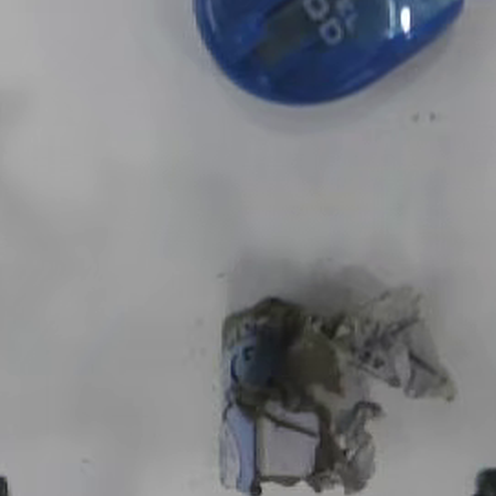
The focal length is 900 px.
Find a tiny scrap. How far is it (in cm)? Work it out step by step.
Location: (301, 368)
Edge pixels: (226, 403), (452, 384)
Size in pixels = √((452 − 226)² + (403 − 384)²) = 227 px
Actual size ≈ 4.0 cm
Distance from the camera = focal length × actual size ÷ size in pixels = 900 × 4.0 ÷ 227 = 15.9 cm
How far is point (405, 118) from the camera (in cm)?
16.1
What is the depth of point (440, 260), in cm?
16.9
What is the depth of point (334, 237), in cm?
16.7
